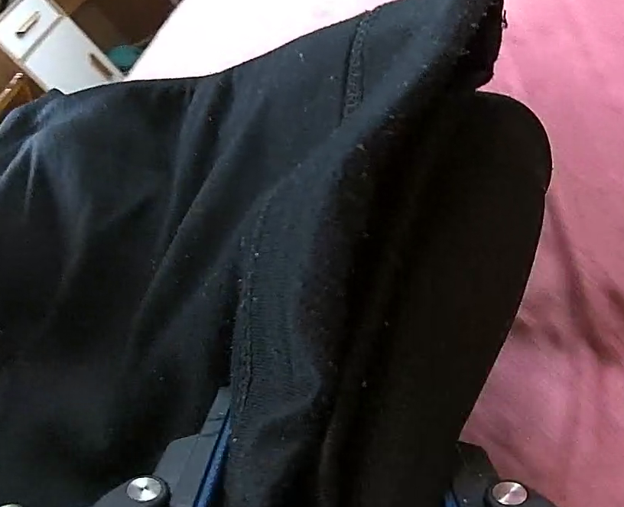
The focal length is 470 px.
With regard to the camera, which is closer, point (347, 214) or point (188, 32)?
point (347, 214)

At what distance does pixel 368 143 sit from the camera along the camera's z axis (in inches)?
3.60

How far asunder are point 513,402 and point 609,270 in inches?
2.53

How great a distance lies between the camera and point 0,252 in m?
0.182

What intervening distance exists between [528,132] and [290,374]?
7.9 cm

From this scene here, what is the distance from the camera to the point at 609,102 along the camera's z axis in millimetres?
195

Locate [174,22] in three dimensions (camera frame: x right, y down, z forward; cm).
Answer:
(-21.3, -36.0, 65.3)

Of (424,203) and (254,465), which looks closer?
(254,465)

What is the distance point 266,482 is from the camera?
0.073 metres

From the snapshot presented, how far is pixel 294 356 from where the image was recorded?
8.4 cm

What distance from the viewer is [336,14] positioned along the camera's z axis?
1.239 ft

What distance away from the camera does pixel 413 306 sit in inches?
3.60

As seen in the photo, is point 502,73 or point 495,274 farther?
point 502,73

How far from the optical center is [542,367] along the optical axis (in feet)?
0.511

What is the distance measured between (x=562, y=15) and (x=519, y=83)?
0.252ft

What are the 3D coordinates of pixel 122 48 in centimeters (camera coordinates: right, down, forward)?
(-79.0, -86.1, 173.8)

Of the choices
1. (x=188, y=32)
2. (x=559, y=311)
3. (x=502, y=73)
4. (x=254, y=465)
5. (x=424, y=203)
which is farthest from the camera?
(x=188, y=32)

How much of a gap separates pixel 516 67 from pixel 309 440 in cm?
24.2

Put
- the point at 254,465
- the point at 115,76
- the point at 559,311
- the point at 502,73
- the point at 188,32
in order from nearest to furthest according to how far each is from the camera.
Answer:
1. the point at 254,465
2. the point at 559,311
3. the point at 502,73
4. the point at 188,32
5. the point at 115,76

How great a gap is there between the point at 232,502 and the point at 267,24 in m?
0.460

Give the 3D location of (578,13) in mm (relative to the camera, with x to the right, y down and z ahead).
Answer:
(168, -155, 239)

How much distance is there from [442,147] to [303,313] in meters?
0.047

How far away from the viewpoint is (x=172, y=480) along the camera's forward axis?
0.077 metres
